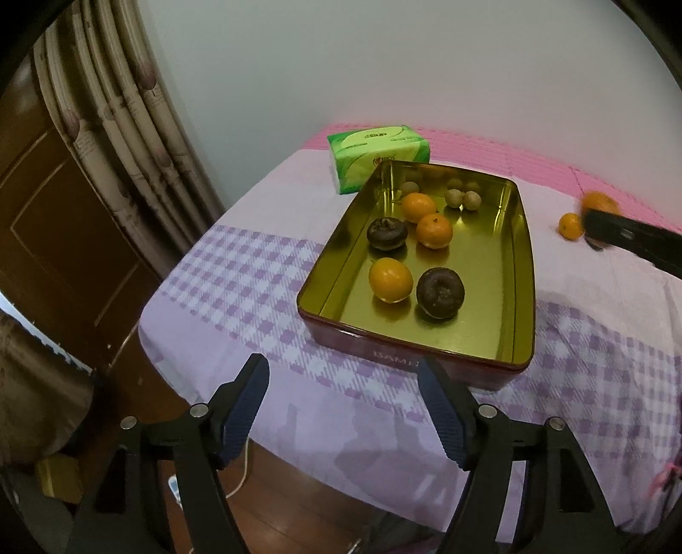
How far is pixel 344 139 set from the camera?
13.26 inches

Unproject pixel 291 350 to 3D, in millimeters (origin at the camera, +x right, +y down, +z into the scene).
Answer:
(-45, 55, 225)

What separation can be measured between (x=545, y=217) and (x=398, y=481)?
1.174 ft

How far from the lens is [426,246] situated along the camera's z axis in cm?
25.8

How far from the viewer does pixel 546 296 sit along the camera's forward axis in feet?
0.665

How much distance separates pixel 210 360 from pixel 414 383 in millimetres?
192

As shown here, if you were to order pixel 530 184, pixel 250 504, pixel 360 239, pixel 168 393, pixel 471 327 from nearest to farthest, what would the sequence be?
pixel 471 327 < pixel 360 239 < pixel 530 184 < pixel 250 504 < pixel 168 393

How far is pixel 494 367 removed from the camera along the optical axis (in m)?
0.141

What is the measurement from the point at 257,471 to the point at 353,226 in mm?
709

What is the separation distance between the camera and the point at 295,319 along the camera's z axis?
243mm

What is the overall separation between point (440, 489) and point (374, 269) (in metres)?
0.185

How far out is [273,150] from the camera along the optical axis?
0.714 metres

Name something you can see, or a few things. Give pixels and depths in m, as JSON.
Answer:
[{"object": "gold tin", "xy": [522, 273], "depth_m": 0.197}, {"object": "green tissue pack", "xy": [375, 149], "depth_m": 0.309}]

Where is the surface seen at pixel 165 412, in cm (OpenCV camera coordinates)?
(-65.1, 45.7, 72.6)

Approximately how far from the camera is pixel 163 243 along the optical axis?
0.895 meters

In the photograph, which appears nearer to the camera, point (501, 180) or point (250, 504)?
point (501, 180)

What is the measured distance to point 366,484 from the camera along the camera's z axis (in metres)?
0.150

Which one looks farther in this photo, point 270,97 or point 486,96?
point 270,97
